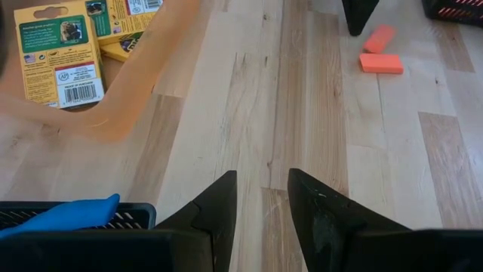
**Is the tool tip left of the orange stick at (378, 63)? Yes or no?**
yes

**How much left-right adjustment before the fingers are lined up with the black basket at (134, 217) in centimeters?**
left: 8.6 cm

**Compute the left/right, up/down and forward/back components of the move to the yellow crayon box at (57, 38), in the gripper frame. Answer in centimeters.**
left: 20.4 cm, up: 6.7 cm, forward: 17.4 cm

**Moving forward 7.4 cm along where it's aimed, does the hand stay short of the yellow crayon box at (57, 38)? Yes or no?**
yes

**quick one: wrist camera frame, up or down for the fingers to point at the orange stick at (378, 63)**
up

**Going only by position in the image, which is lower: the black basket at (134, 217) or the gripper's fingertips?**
the black basket at (134, 217)

